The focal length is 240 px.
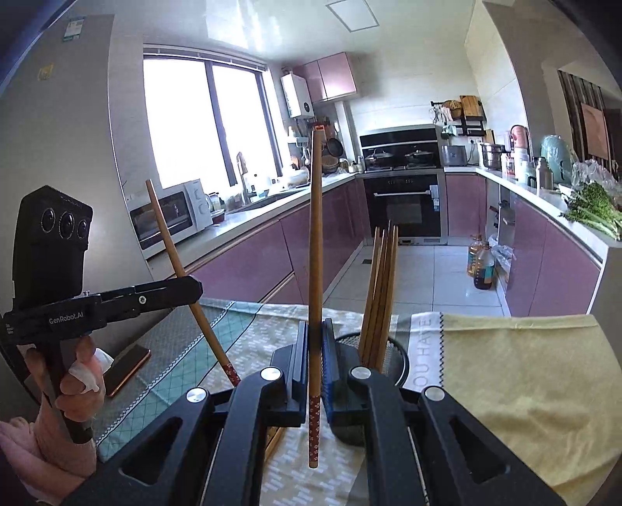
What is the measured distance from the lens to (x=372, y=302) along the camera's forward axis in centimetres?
22.0

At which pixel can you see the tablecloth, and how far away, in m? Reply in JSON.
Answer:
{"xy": [505, 374], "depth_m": 0.205}

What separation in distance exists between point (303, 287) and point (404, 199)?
56.52 inches

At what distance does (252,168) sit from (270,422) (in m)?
2.255

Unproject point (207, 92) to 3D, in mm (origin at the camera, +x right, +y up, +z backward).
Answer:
(-855, 1431, -1403)

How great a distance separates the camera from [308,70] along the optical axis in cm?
207.4

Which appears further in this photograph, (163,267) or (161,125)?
(161,125)

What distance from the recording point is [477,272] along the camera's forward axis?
4.750ft

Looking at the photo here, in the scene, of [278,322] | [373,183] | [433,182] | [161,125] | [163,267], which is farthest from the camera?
[373,183]

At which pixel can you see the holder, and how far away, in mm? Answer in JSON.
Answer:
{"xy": [393, 350], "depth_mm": 205}

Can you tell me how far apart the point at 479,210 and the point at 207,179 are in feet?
7.889

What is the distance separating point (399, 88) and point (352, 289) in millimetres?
2326

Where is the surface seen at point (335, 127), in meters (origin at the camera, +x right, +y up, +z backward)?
(0.285, 1.742, -2.547)

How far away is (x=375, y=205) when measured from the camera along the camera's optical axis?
232.1cm

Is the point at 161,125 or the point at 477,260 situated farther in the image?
the point at 477,260

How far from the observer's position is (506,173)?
120.3 centimetres

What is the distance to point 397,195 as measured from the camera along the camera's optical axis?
2.170 meters

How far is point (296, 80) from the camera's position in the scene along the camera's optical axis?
6.554 ft

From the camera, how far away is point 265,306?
1.582 feet
